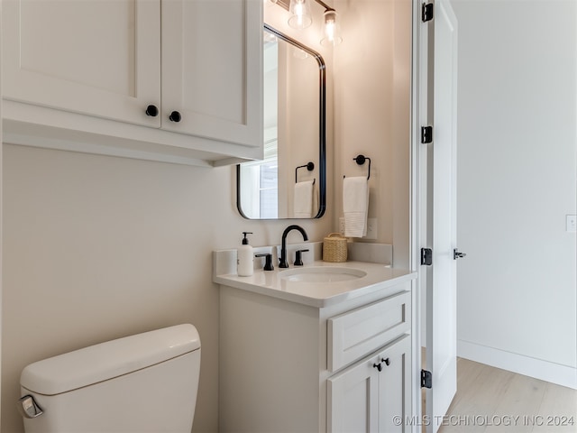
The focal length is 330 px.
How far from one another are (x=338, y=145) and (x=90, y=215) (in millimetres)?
1337

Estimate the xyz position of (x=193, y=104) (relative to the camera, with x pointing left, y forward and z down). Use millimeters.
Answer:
(285, 1000, -336)

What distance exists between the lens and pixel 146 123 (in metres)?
0.91

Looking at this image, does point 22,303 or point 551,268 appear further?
point 551,268

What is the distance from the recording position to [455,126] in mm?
2066

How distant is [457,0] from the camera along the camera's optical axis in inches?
96.0

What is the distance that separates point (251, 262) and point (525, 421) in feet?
5.92

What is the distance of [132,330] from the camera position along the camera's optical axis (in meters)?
1.16

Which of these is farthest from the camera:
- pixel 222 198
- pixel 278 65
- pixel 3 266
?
pixel 278 65

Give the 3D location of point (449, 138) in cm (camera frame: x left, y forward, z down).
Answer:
(-94, 195, -45)

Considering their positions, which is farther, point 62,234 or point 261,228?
point 261,228

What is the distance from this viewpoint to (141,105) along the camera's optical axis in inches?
35.2

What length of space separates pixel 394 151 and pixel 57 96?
138 centimetres

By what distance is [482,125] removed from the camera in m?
2.51

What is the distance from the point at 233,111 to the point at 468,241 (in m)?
2.23

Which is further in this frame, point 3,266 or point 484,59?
point 484,59

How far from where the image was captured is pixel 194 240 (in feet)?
4.31

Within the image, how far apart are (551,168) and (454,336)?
1.28 m

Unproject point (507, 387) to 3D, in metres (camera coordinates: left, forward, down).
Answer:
(-1.42, 2.18, 1.11)

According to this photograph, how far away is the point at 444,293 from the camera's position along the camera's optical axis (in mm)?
1882

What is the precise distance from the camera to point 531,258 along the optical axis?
7.55 ft

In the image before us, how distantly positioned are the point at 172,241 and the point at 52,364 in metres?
0.51

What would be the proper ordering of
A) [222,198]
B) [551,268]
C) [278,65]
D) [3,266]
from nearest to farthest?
[3,266] < [222,198] < [278,65] < [551,268]
